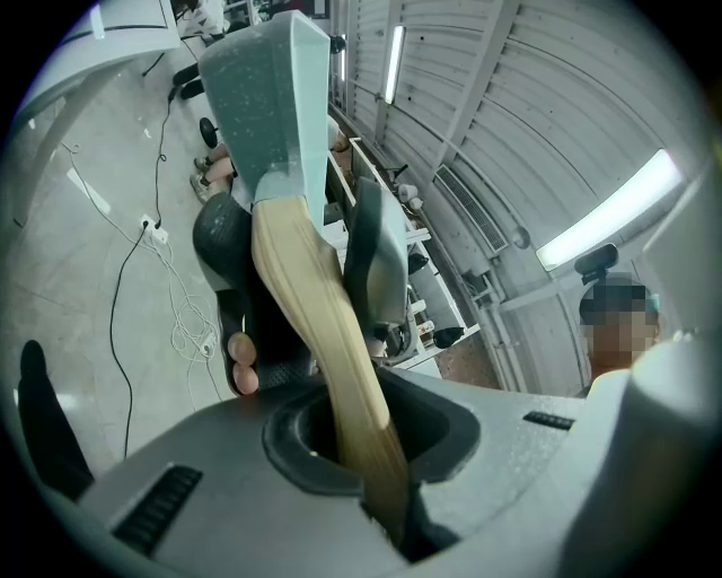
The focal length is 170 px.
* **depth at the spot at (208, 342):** 880 mm.
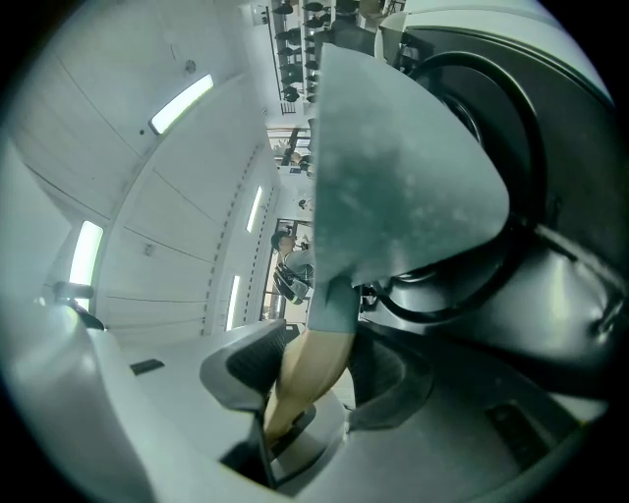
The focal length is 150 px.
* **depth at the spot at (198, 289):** 2094 mm.
